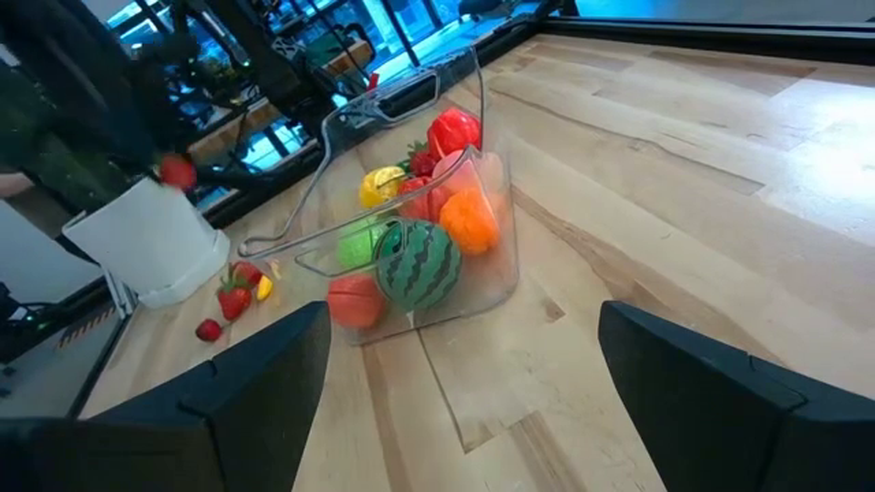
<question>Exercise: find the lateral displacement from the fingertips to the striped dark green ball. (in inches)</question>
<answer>1.0 inches to the left</answer>
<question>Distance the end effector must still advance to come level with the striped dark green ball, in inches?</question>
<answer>6.6 inches</answer>
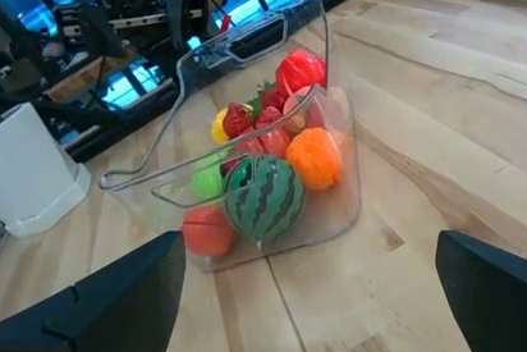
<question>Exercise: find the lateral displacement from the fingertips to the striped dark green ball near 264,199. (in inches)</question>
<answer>1.0 inches to the left</answer>
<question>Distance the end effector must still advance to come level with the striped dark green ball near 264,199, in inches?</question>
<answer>6.6 inches</answer>
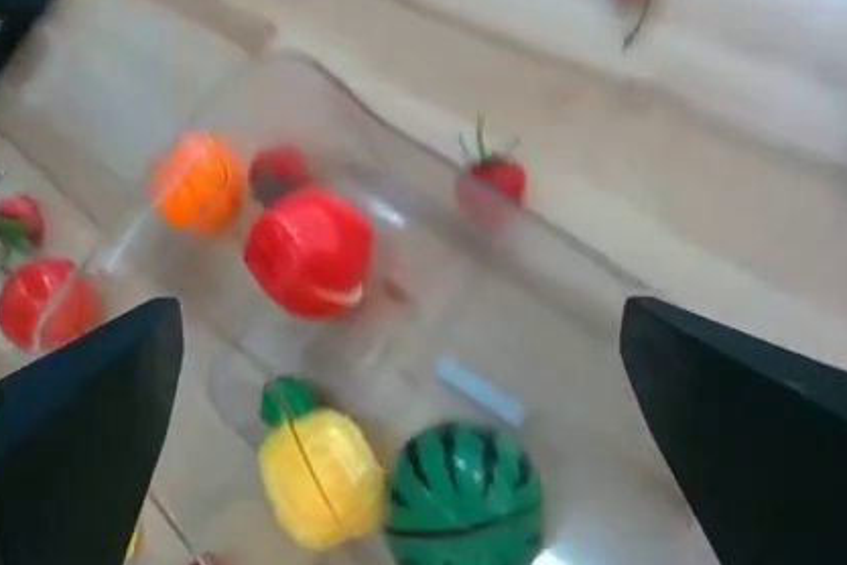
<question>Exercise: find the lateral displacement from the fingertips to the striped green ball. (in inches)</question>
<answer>1.1 inches to the right</answer>
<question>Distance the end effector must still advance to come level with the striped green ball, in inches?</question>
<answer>3.7 inches</answer>
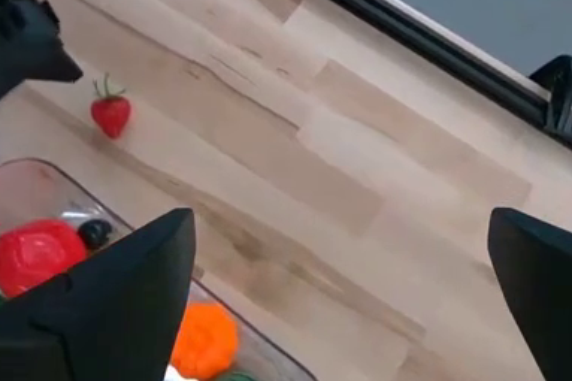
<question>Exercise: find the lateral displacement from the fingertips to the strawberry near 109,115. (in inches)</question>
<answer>6.9 inches to the left</answer>
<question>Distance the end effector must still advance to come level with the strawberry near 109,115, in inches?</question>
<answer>11.1 inches</answer>
